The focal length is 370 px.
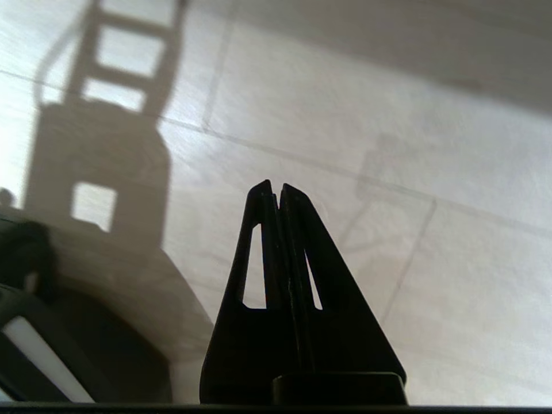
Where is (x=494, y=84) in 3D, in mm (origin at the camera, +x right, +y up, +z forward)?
(238, 134, 420)

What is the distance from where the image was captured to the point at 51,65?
42.5 centimetres

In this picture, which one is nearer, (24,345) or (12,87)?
(24,345)

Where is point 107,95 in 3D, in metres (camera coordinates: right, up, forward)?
(-0.204, 0.135, 0.432)

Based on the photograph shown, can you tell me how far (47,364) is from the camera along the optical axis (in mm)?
286

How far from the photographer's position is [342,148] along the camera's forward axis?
17.34 inches

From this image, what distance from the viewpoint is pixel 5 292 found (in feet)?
0.928

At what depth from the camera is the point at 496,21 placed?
40.5 cm

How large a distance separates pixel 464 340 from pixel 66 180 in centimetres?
55.8

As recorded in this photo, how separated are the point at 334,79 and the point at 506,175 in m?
0.227

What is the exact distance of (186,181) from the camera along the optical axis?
1.493 ft

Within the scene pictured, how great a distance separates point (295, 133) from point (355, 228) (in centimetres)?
13.7

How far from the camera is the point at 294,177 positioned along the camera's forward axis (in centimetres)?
45.0

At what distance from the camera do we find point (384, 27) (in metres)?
0.409

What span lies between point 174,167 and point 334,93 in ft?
0.685

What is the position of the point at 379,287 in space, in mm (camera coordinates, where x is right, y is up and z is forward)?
(131, -102, 481)

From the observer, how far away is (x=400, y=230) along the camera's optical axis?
462 millimetres

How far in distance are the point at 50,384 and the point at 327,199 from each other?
336 mm

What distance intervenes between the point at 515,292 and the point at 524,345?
7.7 centimetres

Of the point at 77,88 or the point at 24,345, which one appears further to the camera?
the point at 77,88
